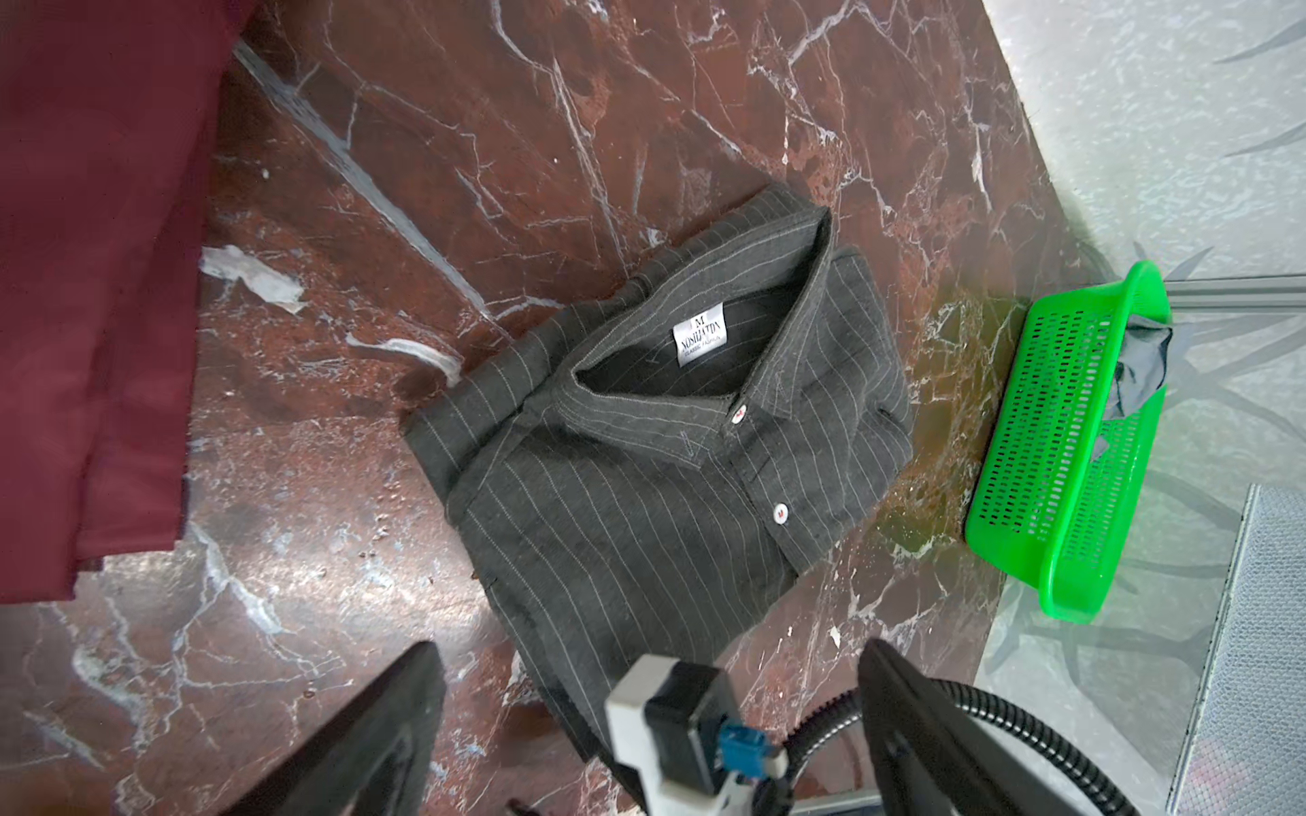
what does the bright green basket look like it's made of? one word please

plastic

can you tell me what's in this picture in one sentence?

a dark pinstriped button-up shirt lies folded on a reddish-brown marbled surface, with some maroon fabric on the left, a green basket on the right and part of a gripper at the bottom.

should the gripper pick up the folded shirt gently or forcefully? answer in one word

gently

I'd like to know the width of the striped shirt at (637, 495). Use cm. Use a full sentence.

In reality, the striped shirt at (637, 495) is 28.5 centimetres wide.

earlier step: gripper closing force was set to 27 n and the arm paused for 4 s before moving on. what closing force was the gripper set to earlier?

the gripper's closing force was set to 27 n.

